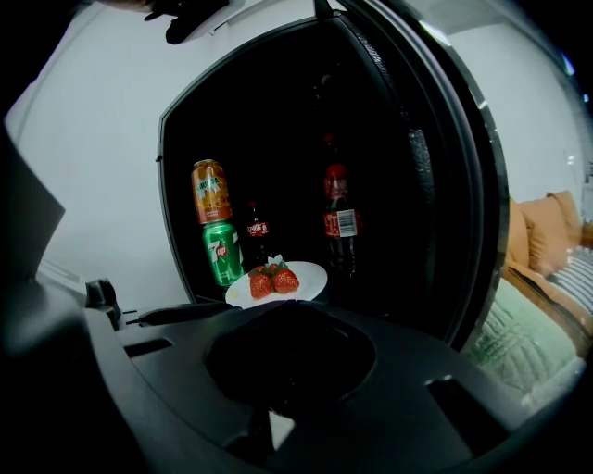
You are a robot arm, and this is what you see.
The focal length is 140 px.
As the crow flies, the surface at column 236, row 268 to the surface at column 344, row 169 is 22.6 cm.
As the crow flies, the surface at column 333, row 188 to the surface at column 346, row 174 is 2.4 cm.
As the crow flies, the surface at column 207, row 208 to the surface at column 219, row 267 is 9.8 cm.
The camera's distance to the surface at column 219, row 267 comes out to 21.4 cm.
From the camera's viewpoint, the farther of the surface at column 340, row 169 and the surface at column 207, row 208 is the surface at column 207, row 208.
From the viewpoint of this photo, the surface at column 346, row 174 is 16.4 cm away.
